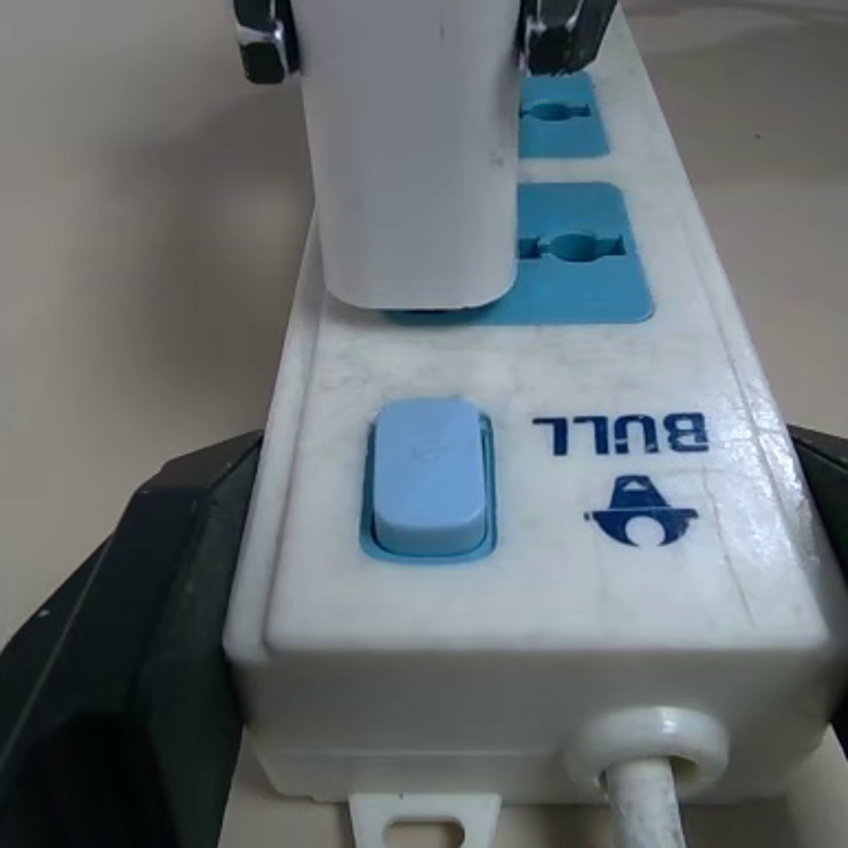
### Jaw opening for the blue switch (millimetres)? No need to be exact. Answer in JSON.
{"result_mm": 11}

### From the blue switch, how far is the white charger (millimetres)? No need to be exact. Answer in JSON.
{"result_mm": 38}

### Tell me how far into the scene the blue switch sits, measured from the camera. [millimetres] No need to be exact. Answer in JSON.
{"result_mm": 83}

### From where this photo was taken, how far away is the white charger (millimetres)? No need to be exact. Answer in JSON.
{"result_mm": 83}

